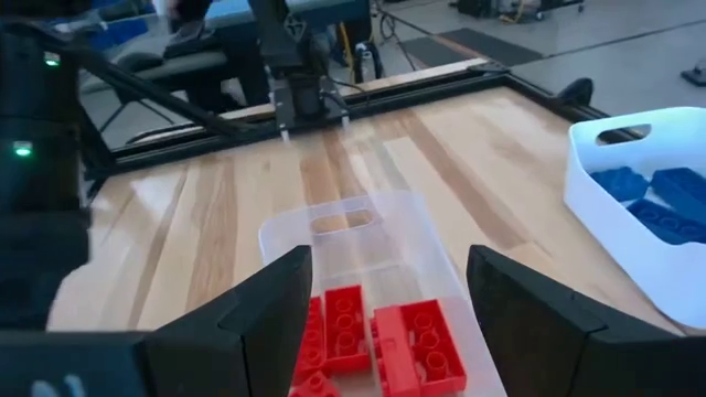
1. Which way should the end effector shift to line up with the white bin at (665, 268), left or right?
[A] right
[B] left
A
2. Which way should the end effector shift to line up with the red block at (344, 329), left or right?
[A] right
[B] left
B
3. Which way should the end effector shift to line up with the blue brick at (677, 182), left or right?
[A] left
[B] right
B
4. Which way should the end effector shift to line up with the blue block at (621, 181), left or right?
[A] right
[B] left
A
5. Would the gripper still be short of the red block at (344, 329) after advancing 80 millimetres in the direction it points?
[A] Yes
[B] No
A
6. vertical distance from gripper axis to the red block at (344, 329) (gripper frame)?
[A] up: 132 millimetres
[B] down: 132 millimetres
B
7. please estimate depth for the blue block at (621, 181)
[A] 365 millimetres
[B] 757 millimetres
A
